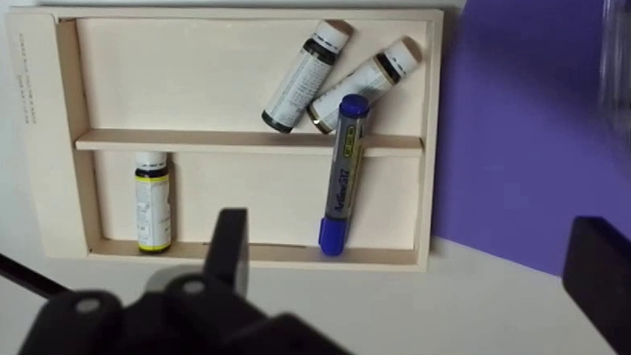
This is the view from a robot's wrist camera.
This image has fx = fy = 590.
What depth does the camera see the shallow pale-wood tray at x=50, y=139 at? 41.1 centimetres, roughly.
what's the real distance the spot at pixel x=77, y=43 to the shallow pale-wood tray at x=50, y=139 Best guess: 7.0 centimetres.
depth from camera for the wooden divider at x=231, y=143 Looks like 41.2 centimetres.
Check whether the spot at pixel x=628, y=80 lies at a greater depth than the spot at pixel x=470, y=243. Answer yes or no. no
Depth reading at the spot at pixel x=245, y=171? Close to 43.6 centimetres.
Give me the depth of the spot at pixel x=354, y=187. Roughly 40.4 centimetres.
Work out how far the spot at pixel x=31, y=113 is from the camera's viewpoint. Somewhere near 40.6 centimetres.
